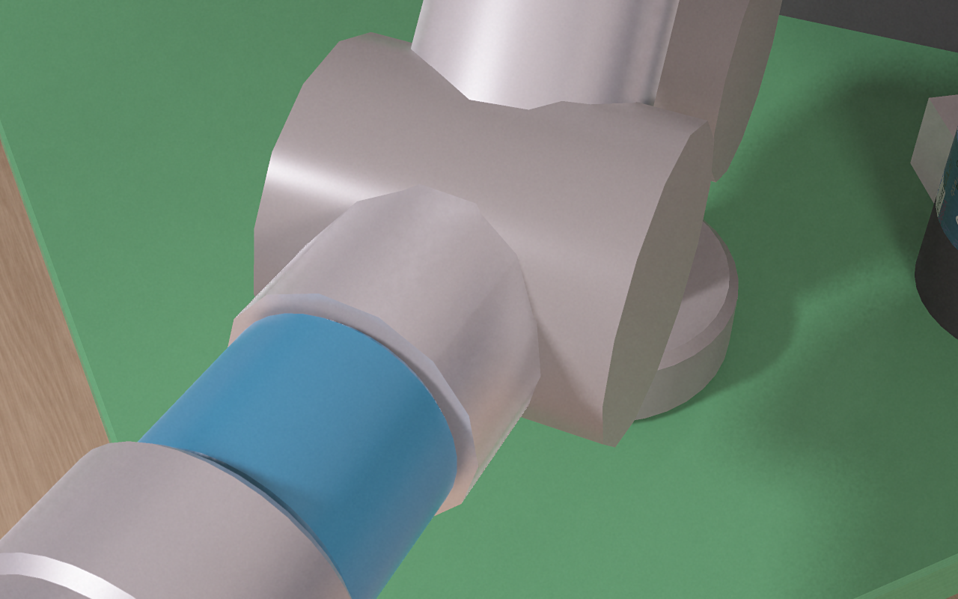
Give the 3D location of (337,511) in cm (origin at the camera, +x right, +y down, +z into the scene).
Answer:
(-2.6, 3.9, 26.8)

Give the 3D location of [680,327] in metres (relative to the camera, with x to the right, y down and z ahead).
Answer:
(0.076, 0.011, 0.546)

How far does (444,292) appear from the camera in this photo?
0.302 metres

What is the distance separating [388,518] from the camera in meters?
0.279

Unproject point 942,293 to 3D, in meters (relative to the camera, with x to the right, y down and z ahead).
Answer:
(0.188, -0.002, 0.587)

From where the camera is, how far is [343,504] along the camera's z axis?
0.883 ft

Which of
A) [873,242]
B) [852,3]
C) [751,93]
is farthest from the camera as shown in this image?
[852,3]

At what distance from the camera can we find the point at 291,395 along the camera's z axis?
0.908ft

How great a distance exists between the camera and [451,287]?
11.96 inches

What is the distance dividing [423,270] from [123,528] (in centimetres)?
8.9

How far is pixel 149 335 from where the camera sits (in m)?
0.591

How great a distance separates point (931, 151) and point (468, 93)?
1.208 feet

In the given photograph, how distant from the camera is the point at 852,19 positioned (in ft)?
2.401

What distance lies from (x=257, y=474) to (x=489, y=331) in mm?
65

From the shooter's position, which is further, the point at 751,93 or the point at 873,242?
the point at 873,242

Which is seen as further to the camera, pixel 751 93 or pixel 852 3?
pixel 852 3

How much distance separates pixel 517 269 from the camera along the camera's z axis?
317 millimetres

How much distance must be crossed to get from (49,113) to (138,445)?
46.6 centimetres

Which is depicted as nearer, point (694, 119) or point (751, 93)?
point (694, 119)

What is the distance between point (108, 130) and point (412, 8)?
171 millimetres

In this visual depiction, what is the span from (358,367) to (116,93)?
456mm

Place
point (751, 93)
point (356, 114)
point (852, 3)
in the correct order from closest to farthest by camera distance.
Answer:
point (356, 114)
point (751, 93)
point (852, 3)

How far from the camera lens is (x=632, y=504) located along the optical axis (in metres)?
0.533
